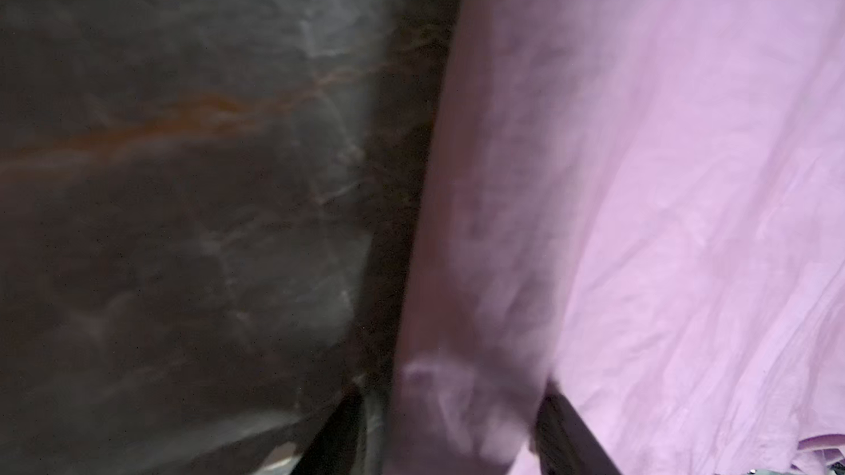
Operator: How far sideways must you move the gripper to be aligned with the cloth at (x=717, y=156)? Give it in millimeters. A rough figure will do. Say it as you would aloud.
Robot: fifty-seven millimetres right
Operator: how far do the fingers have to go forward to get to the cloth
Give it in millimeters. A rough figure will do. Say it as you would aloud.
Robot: fifteen millimetres
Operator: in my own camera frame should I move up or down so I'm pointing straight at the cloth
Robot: up
